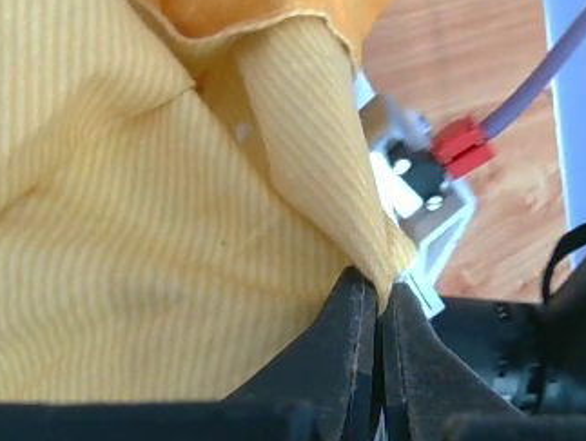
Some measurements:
Q: Of point (62, 256) and point (334, 365), which is a longer way from the camera? Tell me briefly.
A: As for point (62, 256) and point (334, 365), the farther away is point (62, 256).
Q: Looking at this photo, is point (169, 251) or point (572, 372) farther from where the picture was taken? Tell me briefly.
A: Between point (169, 251) and point (572, 372), the one lying at greater depth is point (572, 372).
Q: Compute the norm of the vector from point (572, 372) to point (169, 251). In metres, please. Tell me briefly.
A: As the crow flies, point (572, 372) to point (169, 251) is 0.192 m.
Q: Which object lies further away from the lens, point (233, 311) or point (461, 265)? Tell me briefly.
A: Between point (461, 265) and point (233, 311), the one that lies farther from the camera is point (461, 265).
Q: how far point (334, 365) from point (233, 260)
In metres, please. Tell me briefly.
A: Point (334, 365) and point (233, 260) are 0.055 m apart.
